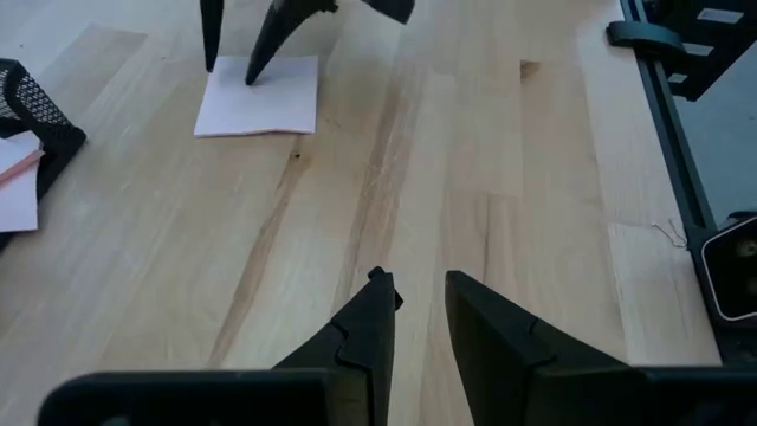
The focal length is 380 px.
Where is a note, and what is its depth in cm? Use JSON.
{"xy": [269, 105], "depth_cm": 25.2}
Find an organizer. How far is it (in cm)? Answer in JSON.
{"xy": [30, 113], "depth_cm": 20.2}
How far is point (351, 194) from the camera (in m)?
0.216
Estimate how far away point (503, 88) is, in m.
0.271
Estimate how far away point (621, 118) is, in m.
0.260
